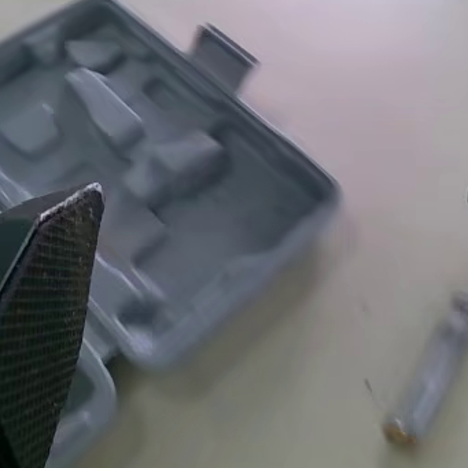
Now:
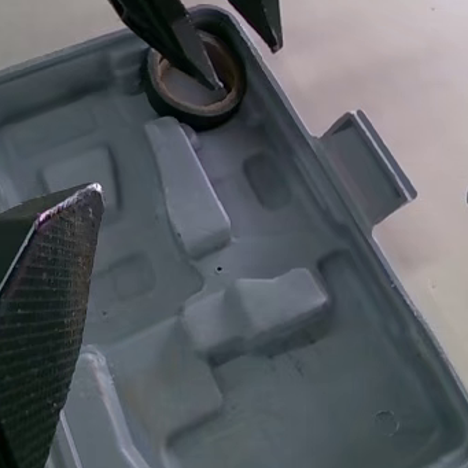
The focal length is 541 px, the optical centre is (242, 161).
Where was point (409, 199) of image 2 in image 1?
[254, 65]
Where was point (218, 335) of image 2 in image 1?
[151, 187]
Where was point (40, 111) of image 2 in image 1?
out of view
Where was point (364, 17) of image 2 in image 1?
out of view
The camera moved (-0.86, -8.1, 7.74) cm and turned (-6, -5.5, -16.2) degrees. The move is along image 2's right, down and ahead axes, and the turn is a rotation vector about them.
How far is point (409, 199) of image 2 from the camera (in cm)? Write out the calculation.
In image 1: (254, 65)
Lens distortion: small
With the camera's turn undone = (254, 65) rotated by (6, 5.5, 16.2) degrees = (342, 20)
Disparity in y = 20 - 199 = -179 px
Pixels from centre = 20 - 161 = -141 px
Depth = (focal length * move down - pixels from centre * move ahead) / disparity = (541 * (-8.1) - (-141) * 7.74) / (-179) = (-4382.1 - (-1091.34)) / (-179) = -3290.76 / (-179) = 18.4 cm
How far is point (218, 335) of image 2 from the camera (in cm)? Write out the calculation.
In image 1: (151, 187)
Lens distortion: small
With the camera's turn undone = (151, 187) rotated by (6, 5.5, 16.2) degrees = (207, 112)
Disparity in y = 112 - 335 = -223 px
Pixels from centre = 112 - 161 = -49 px
Depth = (focal length * move down - pixels from centre * move ahead) / disparity = (541 * (-8.1) - (-49) * 7.74) / (-223) = (-4382.1 - (-379.26)) / (-223) = -4002.84 / (-223) = 17.9 cm
